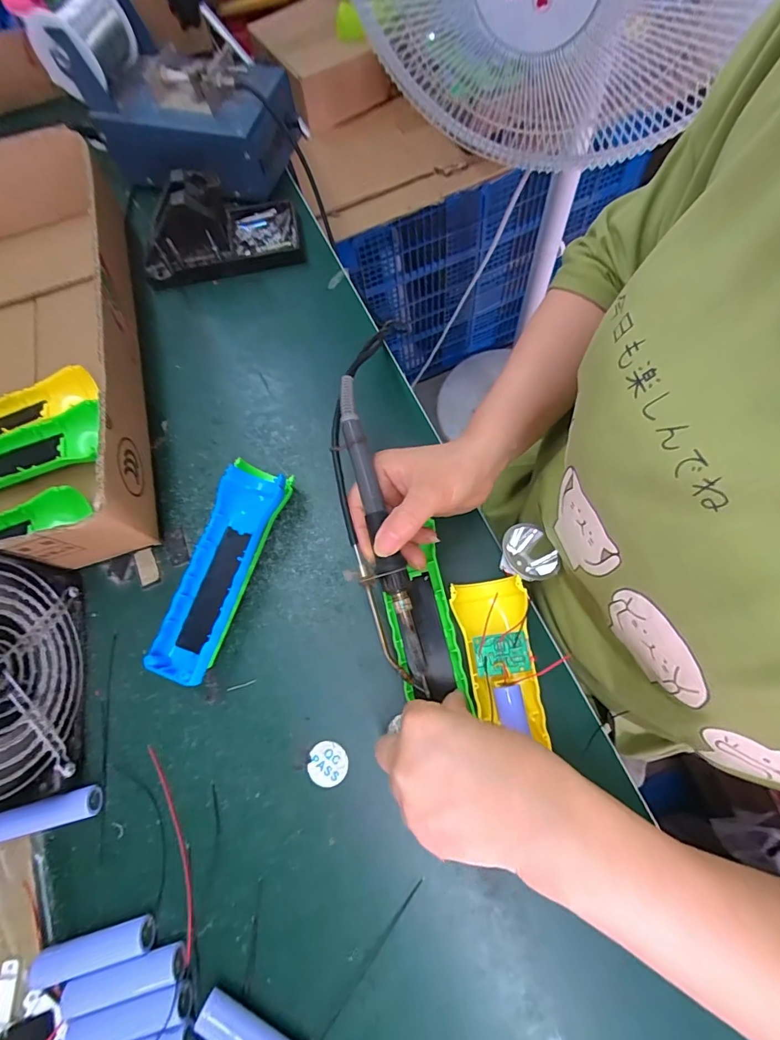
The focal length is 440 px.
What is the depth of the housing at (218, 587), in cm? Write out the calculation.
Edges: (265, 471), (168, 681)
Real size ~ 17.4 cm
Size in the image = sqrt((265 - 168)**2 + (681 - 471)**2) = 231 px
Distance = focal length * real size / size in the image = 440 * 17.4 / 231 = 33.1 cm
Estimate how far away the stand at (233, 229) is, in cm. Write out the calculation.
Edges: (144, 257), (306, 257)
Real size ~ 16.1 cm
Size in the image = 306 - 144 = 162 px
Distance = focal length * real size / size in the image = 440 * 16.1 / 162 = 43.7 cm
